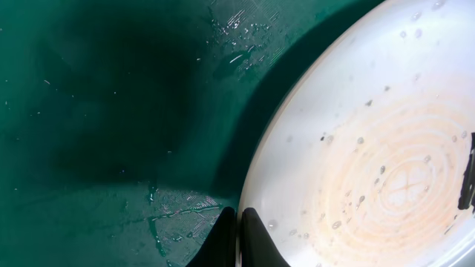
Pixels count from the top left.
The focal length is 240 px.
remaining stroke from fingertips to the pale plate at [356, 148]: 24 mm
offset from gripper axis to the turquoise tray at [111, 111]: left by 44 mm and up by 42 mm
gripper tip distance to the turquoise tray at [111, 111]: 62 mm
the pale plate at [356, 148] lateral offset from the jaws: right by 54 mm
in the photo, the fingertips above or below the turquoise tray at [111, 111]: below
